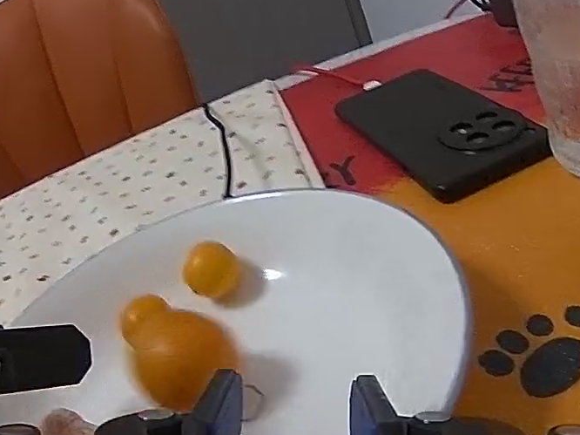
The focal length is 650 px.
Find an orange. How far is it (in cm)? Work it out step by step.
Position in the image: (210, 272)
Edges: (185, 261), (239, 279)
Size in pixels = √((239 - 185)² + (279 - 261)²) = 57 px
Actual size ≈ 2.5 cm
Depth = focal length · actual size / size in pixels = 650 · 2.5 / 57 = 28.5 cm
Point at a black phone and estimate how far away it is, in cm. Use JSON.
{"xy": [456, 142], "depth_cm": 34.6}
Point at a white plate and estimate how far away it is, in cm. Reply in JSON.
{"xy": [350, 288], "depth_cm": 25.6}
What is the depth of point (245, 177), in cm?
41.7
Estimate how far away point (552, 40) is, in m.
0.263
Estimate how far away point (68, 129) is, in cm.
103.2
